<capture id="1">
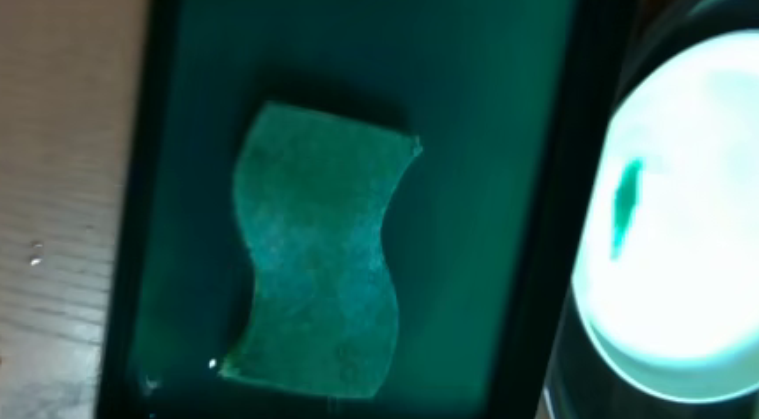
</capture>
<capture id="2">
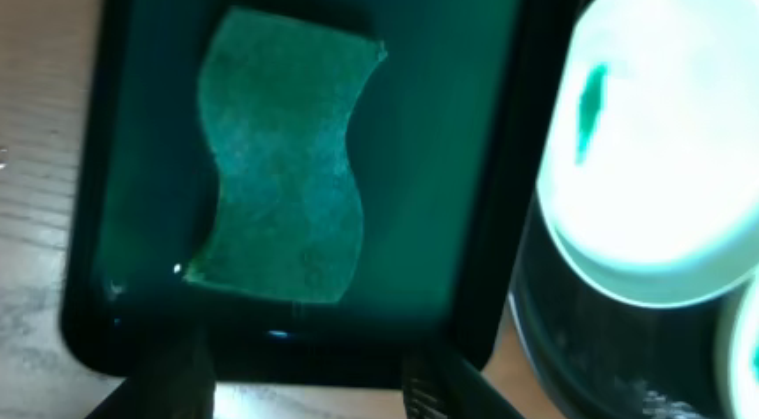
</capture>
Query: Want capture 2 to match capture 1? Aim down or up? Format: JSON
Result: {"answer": "up"}
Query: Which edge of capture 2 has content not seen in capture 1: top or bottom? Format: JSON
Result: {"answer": "bottom"}
